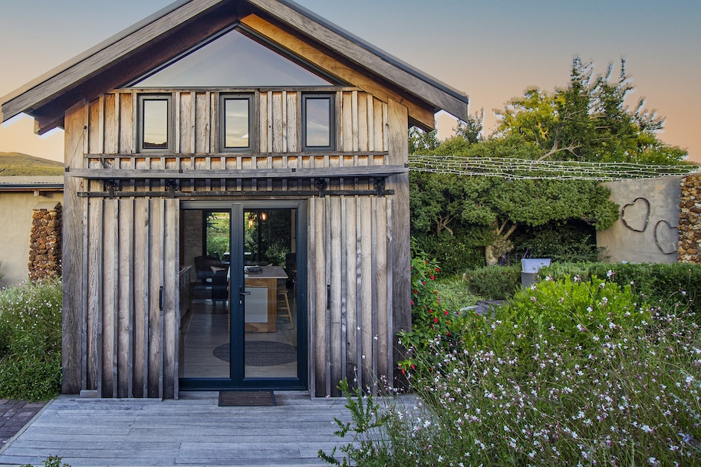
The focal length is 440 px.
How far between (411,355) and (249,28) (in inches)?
178

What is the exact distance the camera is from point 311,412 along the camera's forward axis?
190 inches

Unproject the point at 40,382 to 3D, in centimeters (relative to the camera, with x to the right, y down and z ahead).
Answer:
(-379, 182, 510)

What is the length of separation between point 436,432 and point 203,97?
14.7ft

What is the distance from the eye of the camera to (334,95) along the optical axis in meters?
5.48

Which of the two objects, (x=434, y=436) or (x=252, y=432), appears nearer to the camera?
(x=434, y=436)

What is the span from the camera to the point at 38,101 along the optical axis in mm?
4679

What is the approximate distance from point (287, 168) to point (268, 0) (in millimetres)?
1880

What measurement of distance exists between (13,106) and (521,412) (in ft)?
18.7

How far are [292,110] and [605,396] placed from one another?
14.2ft

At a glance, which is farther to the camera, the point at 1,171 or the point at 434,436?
the point at 1,171

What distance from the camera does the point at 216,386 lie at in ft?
17.5

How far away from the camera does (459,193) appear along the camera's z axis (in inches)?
641

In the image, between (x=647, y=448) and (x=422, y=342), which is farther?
(x=422, y=342)

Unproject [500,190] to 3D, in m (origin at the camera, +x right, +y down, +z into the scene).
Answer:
(5.31, -1.52, 16.18)

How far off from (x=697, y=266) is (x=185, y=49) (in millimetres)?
8432

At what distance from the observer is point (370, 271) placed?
5.41m

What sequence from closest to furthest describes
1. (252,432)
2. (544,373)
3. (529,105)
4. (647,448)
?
(647,448), (544,373), (252,432), (529,105)

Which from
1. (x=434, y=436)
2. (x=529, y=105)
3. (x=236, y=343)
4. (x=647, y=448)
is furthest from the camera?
(x=529, y=105)

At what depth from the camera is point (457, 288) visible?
566 inches

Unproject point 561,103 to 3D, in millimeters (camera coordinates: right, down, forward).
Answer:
(13456, -8354, 29617)

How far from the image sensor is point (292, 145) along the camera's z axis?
536 cm

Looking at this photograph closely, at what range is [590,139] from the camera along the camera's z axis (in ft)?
94.8
